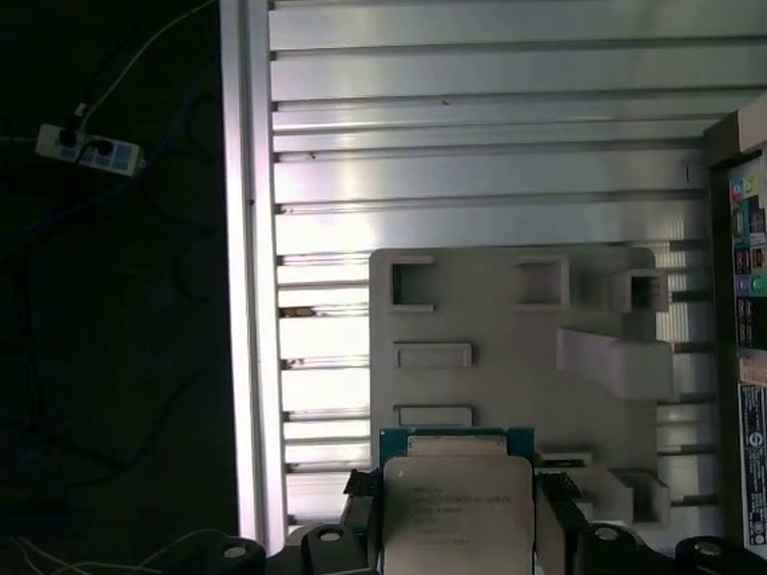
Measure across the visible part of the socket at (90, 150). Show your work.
Real span ≈ 24.1 cm
Endpoints: (37, 139), (142, 162)
Span in the image = √((142 − 37)² + (162 − 139)²) = 107 px
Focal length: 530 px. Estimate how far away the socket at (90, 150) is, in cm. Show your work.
Distance = focal length × real span / span in the image = 530 × 24.1 / 107 = 119.4 cm
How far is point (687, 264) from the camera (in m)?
0.407
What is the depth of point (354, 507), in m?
0.127
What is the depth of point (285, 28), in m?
0.405
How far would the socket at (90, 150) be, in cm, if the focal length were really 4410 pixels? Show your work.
Distance = focal length × real span / span in the image = 4410 × 24.1 / 107 = 993.3 cm
